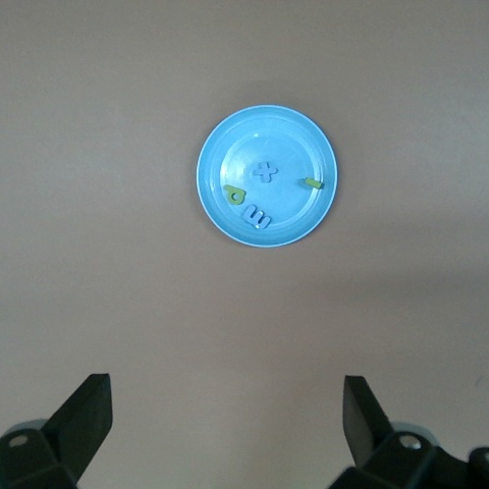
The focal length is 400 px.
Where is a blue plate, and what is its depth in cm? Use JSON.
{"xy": [267, 163], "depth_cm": 57.7}
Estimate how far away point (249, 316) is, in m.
0.617
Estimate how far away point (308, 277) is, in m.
0.604
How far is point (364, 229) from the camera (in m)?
0.589
